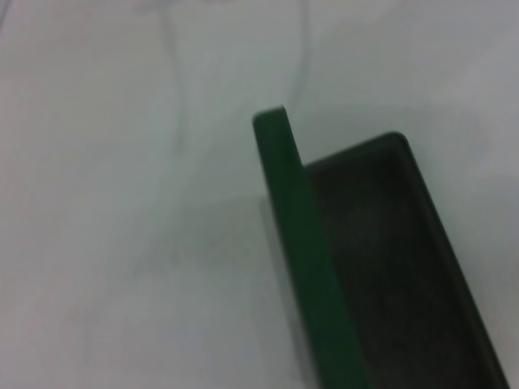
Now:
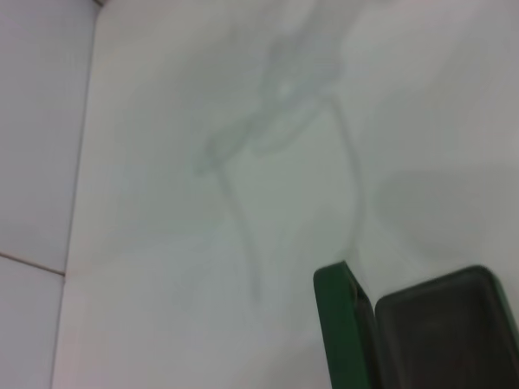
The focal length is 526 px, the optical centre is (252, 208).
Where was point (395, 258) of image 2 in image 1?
[343, 121]
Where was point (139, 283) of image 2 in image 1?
[73, 87]
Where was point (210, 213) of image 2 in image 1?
[169, 36]
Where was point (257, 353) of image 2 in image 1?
[184, 177]
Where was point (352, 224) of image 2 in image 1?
[312, 81]
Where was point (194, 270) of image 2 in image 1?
[138, 88]
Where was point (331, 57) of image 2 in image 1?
out of view
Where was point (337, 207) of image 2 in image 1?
[302, 62]
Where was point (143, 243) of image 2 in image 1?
[87, 48]
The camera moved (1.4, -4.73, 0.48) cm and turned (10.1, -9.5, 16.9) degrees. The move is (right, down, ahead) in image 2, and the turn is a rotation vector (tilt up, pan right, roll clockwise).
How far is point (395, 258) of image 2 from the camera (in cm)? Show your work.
Same point in image 1: (343, 121)
Lens distortion: small
With the camera's turn undone = (343, 121) rotated by (-10.1, 9.5, -16.9) degrees = (416, 176)
Shift in y = 176 - 258 = -82 px
Pixels from centre = 176 - 208 = -32 px
Depth = (focal length * move down - pixels from centre * move ahead) / shift = (526 * (-4.73) - (-32) * 0.48) / (-82) = (-2487.98 - (-15.36)) / (-82) = -2472.62 / (-82) = 30.2 cm
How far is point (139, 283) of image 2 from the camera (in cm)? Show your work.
Same point in image 1: (73, 87)
Lens distortion: small
With the camera's turn undone = (73, 87) rotated by (-10.1, 9.5, -16.9) degrees = (155, 225)
Shift in y = 225 - 283 = -58 px
Pixels from centre = 225 - 208 = 17 px
Depth = (focal length * move down - pixels from centre * move ahead) / shift = (526 * (-4.73) - 17 * 0.48) / (-58) = (-2487.98 - 8.16) / (-58) = -2496.14 / (-58) = 43.0 cm
